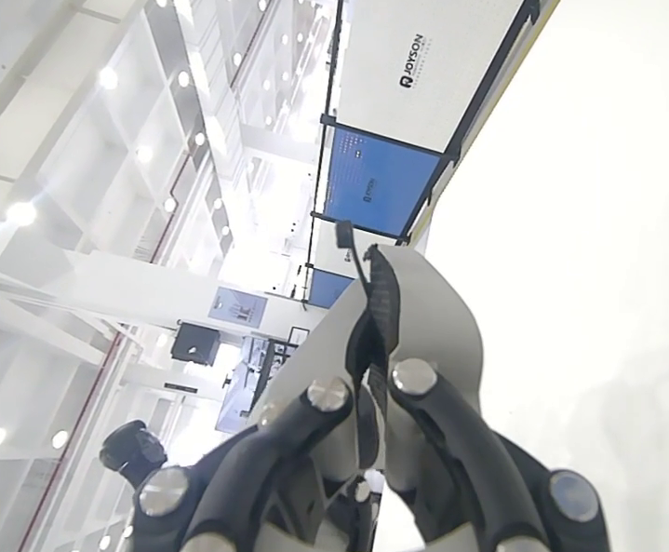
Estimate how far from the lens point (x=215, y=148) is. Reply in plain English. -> I'd say 7.3 metres.
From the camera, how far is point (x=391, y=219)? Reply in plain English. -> 3.7 metres, roughly.
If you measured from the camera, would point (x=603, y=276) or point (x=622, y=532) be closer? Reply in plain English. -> Point (x=622, y=532) is the nearer one.
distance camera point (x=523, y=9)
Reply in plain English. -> Close to 2.0 metres.
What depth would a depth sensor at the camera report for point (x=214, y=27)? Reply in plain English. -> Depth: 6.7 metres.
